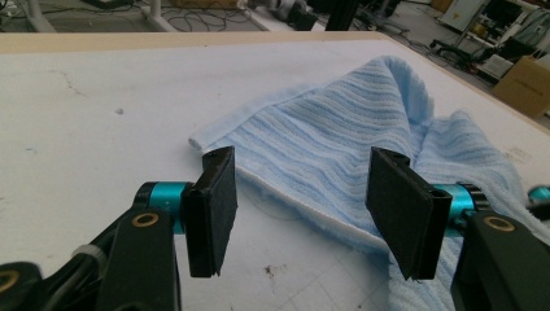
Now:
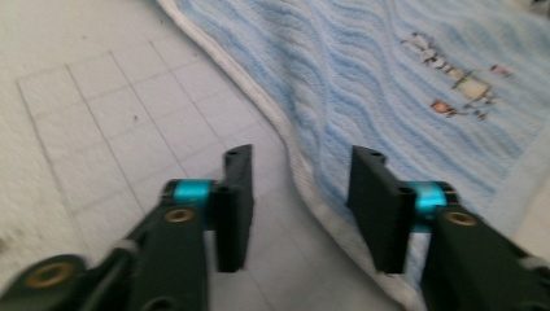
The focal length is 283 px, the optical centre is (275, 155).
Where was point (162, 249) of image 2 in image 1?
on the gripper
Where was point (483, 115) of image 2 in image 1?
out of view
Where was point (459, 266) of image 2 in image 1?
on the gripper
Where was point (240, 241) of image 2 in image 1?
on the gripper
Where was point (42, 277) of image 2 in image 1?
on the gripper
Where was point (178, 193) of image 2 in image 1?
on the gripper
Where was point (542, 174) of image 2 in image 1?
out of view
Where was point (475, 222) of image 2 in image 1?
on the gripper
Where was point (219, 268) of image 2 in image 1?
on the gripper
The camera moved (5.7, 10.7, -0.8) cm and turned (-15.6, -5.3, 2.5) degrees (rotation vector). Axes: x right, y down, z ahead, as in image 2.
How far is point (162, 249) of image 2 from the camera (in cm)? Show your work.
In image 1: it moves with the camera, so can't triangulate
Depth ≈ 5.5 cm
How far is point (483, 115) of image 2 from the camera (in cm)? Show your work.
In image 1: out of view, so can't triangulate
Depth ≈ 15.9 cm
